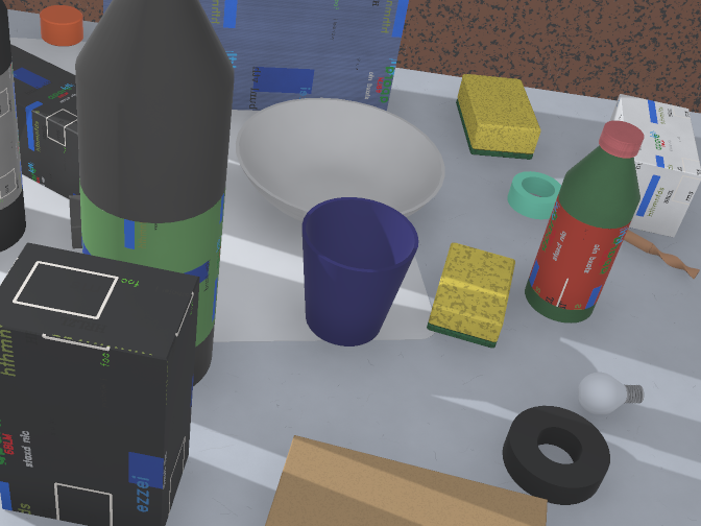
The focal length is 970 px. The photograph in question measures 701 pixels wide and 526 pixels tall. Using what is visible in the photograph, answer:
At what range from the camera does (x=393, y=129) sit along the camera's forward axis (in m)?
0.905

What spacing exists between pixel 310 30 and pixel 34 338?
515 mm

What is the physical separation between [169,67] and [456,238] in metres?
0.399

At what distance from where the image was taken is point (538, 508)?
0.616m

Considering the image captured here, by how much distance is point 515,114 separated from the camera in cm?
96.3

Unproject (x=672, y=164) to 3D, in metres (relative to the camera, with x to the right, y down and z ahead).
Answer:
(0.289, -0.089, 0.865)

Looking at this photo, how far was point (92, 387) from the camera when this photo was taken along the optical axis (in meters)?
0.503

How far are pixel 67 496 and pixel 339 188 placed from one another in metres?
0.403

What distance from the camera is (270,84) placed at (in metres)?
0.945

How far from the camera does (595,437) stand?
2.207 feet

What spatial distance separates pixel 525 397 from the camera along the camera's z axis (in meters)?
0.719

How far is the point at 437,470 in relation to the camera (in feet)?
2.150

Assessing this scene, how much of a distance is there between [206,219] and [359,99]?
1.393 feet

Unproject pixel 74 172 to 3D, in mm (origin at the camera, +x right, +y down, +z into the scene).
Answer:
(-225, -74, 791)

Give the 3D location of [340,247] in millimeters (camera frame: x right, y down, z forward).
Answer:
(-8, -12, 749)

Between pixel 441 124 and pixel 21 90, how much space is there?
415 mm

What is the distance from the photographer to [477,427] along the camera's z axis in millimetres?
690
